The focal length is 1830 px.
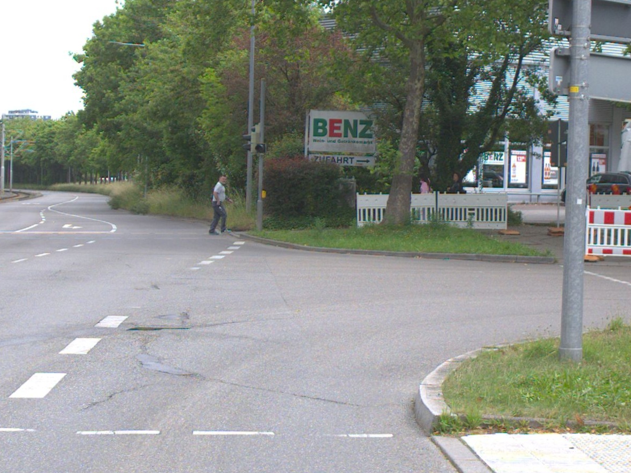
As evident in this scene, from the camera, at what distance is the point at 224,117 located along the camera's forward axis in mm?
59849

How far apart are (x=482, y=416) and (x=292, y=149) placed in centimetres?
4454

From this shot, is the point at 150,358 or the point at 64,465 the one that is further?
the point at 150,358

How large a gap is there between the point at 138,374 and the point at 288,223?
3907cm

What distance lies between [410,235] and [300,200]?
382 inches

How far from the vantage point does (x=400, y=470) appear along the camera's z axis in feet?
32.7

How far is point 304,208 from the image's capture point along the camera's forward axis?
2106 inches

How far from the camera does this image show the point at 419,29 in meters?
51.5

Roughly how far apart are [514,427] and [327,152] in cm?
4479

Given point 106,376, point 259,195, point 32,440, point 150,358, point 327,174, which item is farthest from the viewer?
point 259,195

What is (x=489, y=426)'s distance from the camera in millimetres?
10999

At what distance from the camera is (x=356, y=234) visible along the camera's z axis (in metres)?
46.2

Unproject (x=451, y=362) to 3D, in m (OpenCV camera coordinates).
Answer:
(1.16, 1.07, 15.65)

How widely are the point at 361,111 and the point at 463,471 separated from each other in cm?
4562

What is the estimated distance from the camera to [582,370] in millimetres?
13634

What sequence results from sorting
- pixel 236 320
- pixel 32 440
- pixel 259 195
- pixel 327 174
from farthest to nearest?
1. pixel 259 195
2. pixel 327 174
3. pixel 236 320
4. pixel 32 440

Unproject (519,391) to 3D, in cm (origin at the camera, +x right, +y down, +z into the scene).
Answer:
(137, 104, 1238)

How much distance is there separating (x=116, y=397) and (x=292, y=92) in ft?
154

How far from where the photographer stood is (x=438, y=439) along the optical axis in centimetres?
1113

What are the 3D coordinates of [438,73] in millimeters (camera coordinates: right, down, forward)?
(3147, -4127, 46822)

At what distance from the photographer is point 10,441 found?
10.7m

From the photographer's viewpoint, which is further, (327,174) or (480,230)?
(327,174)

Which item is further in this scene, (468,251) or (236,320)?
(468,251)
